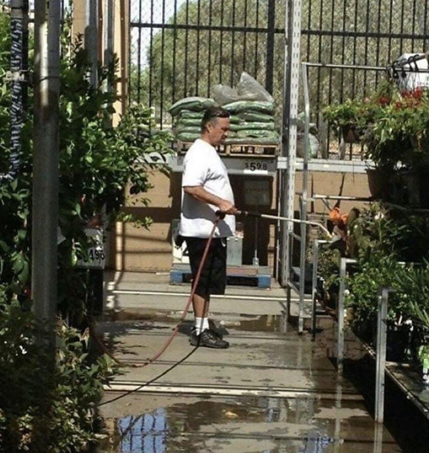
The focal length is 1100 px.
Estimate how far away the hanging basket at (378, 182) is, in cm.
821.9
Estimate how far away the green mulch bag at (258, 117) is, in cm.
1214.1
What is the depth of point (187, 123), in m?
12.172
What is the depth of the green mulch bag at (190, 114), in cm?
1220.3
